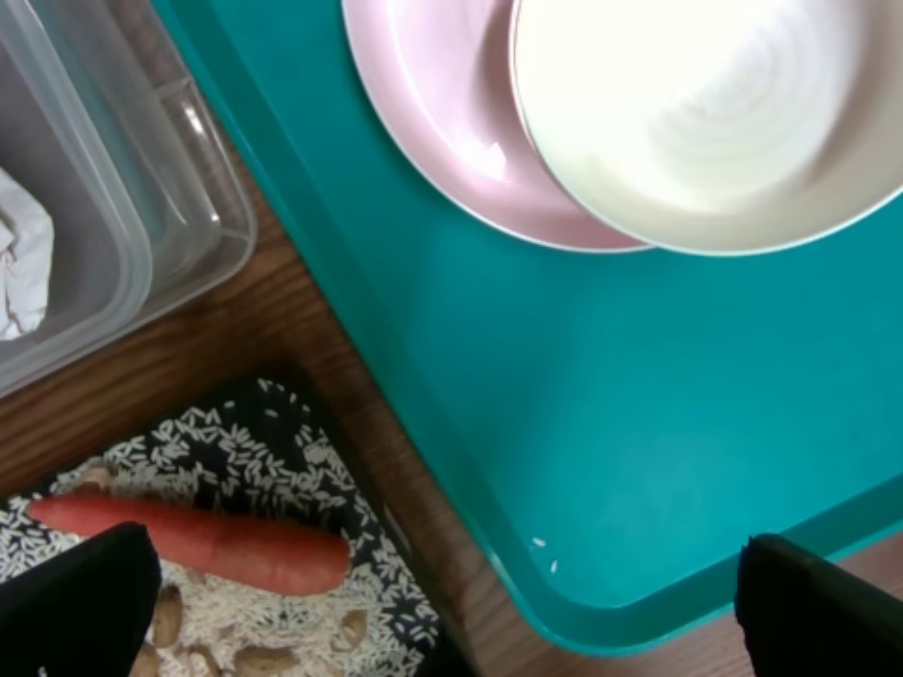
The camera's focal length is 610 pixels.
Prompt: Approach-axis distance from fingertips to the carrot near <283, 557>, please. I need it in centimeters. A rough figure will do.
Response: ~11 cm

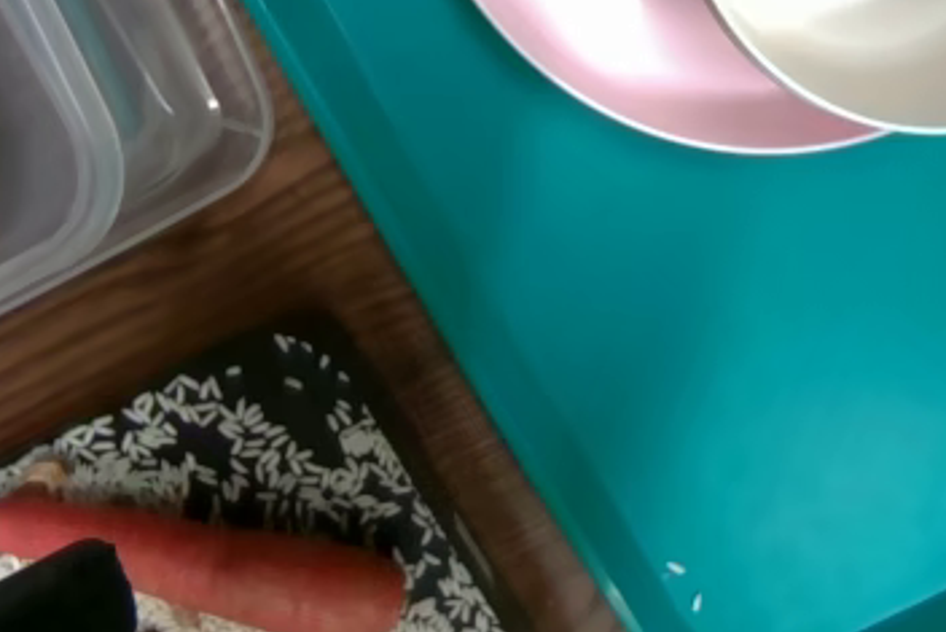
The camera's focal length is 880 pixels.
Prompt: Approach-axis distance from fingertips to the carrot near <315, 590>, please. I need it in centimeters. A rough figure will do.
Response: ~11 cm

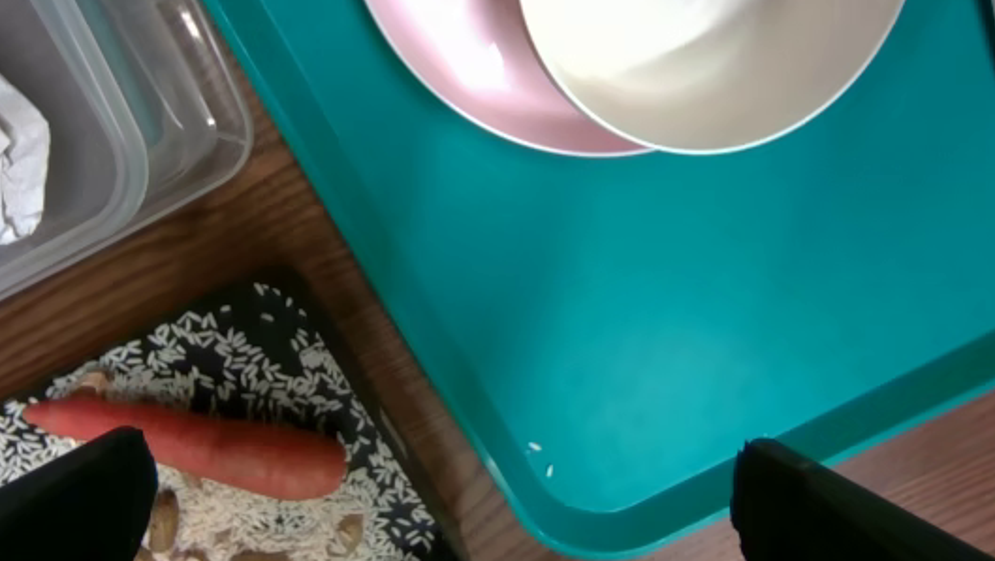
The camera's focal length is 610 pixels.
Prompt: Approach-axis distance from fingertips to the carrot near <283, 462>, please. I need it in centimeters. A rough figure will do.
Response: ~11 cm

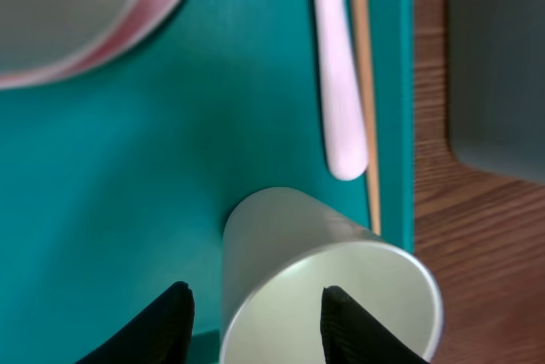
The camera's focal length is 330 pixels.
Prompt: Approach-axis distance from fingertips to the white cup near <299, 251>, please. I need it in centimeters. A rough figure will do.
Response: ~1 cm

